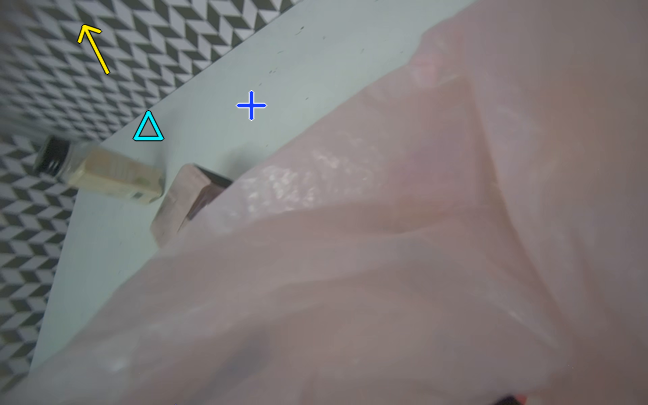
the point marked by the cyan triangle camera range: 422 millimetres.
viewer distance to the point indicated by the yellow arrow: 303 millimetres.
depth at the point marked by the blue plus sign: 282 millimetres.
